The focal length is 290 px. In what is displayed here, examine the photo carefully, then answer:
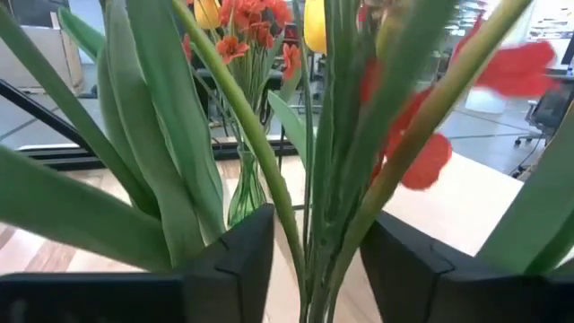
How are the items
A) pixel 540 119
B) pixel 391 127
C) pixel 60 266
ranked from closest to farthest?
pixel 391 127, pixel 60 266, pixel 540 119

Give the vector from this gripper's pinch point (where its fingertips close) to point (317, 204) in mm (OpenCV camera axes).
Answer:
(-1, -5, -12)

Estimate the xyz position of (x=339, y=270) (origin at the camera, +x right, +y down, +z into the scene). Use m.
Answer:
(0.018, 0.038, 0.101)

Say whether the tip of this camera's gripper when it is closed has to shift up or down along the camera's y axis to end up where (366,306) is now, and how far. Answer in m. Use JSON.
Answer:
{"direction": "down", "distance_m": 0.145}

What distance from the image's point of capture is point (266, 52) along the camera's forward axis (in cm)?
34.5

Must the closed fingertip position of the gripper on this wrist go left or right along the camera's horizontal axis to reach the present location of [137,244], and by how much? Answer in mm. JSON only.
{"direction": "left", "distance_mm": 62}

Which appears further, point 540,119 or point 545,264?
point 540,119

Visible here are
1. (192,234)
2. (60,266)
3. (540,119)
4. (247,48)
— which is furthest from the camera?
(540,119)

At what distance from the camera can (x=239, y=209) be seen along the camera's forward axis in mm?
443

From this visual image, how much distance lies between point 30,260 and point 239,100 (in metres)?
0.43

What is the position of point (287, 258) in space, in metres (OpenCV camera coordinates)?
(-0.001, 0.131, 0.396)

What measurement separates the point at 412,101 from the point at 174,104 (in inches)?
2.98

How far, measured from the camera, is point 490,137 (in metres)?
3.74

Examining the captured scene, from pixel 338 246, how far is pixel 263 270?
0.03 meters

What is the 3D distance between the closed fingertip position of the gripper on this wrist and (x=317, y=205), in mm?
13

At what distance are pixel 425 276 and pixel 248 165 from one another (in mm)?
368

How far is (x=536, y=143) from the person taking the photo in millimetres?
3447

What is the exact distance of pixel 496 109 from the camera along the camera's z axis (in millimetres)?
4612

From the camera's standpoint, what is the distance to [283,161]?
2.361 ft

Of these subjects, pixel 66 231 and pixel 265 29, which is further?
pixel 265 29

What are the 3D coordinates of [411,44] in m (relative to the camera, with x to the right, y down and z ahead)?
(0.031, -0.030, 0.074)

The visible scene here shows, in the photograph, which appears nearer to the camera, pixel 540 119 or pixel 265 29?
pixel 265 29

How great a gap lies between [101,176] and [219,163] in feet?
0.78

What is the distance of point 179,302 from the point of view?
36 mm

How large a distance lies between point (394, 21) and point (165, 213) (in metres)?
0.09

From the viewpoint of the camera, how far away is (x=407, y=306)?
0.07 metres

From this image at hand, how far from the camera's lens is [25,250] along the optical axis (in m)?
0.38
